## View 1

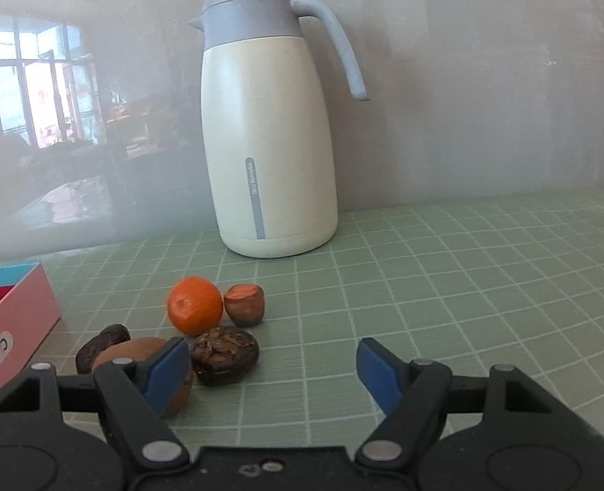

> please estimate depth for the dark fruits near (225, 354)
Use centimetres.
20.2 cm
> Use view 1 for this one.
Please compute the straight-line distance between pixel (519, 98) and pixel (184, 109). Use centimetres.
44.0 cm
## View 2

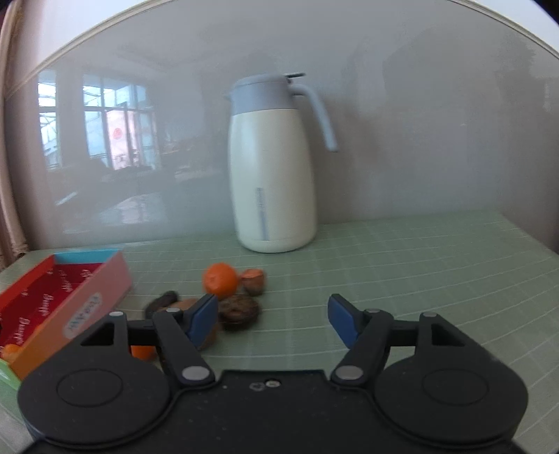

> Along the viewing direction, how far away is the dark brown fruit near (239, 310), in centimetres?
23.0 cm
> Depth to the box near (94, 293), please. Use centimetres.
23.8 cm
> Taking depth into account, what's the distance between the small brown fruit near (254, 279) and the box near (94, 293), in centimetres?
18.6 cm
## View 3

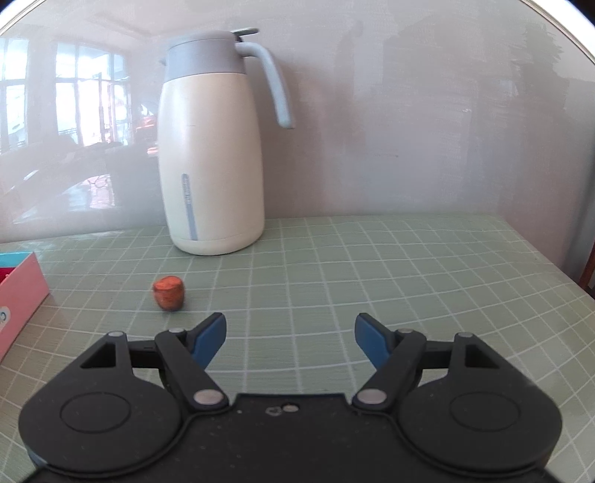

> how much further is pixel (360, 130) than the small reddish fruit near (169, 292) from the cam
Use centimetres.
16.3 cm
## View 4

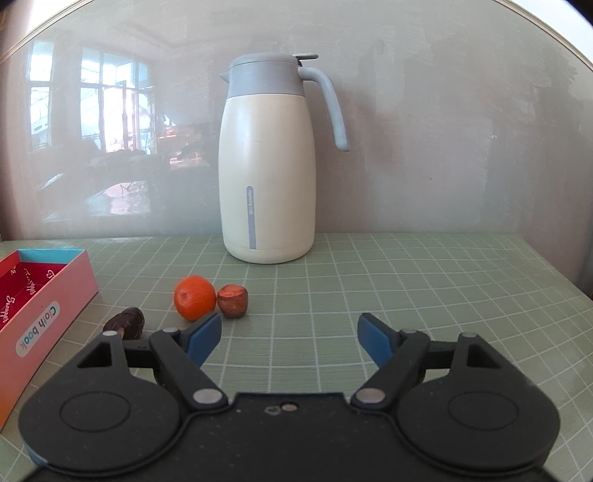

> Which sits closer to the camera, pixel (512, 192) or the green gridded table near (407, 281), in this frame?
the green gridded table near (407, 281)
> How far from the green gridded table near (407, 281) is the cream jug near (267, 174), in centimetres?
20.2 cm
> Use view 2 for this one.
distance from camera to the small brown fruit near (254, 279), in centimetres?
27.8 cm
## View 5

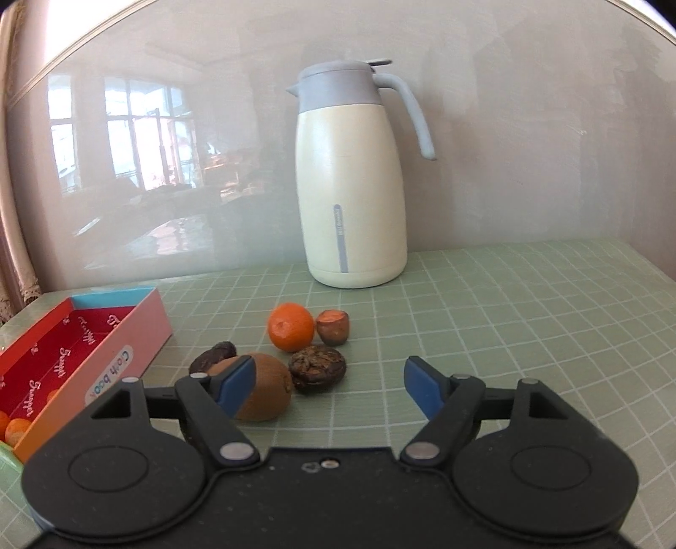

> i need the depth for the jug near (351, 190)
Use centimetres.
31.4 cm
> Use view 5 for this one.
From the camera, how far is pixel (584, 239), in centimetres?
41.5 cm
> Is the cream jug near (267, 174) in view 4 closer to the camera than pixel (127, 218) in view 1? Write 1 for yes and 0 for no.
1
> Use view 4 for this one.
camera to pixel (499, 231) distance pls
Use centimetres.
45.0 cm
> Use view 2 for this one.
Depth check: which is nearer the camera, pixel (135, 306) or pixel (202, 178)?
pixel (135, 306)
